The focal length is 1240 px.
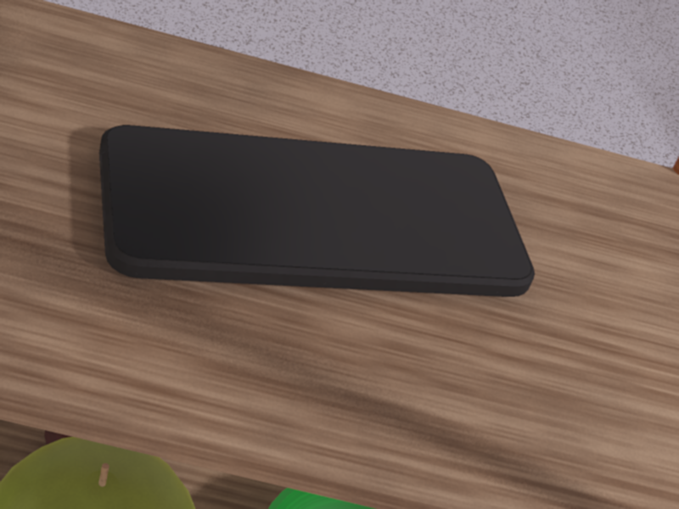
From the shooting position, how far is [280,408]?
13.85 inches

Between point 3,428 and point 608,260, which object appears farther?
point 3,428

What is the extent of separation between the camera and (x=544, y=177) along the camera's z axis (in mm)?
468

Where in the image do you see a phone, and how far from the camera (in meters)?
(305, 214), 0.405 meters

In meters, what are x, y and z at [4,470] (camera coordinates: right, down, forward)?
(-0.141, 0.091, 0.520)

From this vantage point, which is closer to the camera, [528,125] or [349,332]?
[349,332]

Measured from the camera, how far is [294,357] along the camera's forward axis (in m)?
0.368

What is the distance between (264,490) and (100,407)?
8.69 inches

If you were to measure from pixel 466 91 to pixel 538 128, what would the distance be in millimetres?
133

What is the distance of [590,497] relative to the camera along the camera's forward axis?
1.167 ft

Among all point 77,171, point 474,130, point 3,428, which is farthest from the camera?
point 3,428

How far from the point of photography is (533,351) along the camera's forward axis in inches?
15.57

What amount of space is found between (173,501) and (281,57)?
1567mm

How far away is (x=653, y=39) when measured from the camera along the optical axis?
231.5cm

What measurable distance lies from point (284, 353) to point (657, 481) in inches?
4.61

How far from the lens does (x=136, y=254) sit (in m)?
0.372

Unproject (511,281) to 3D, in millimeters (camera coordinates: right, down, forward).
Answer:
(56, 9, 406)

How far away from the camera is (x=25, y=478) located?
441 mm
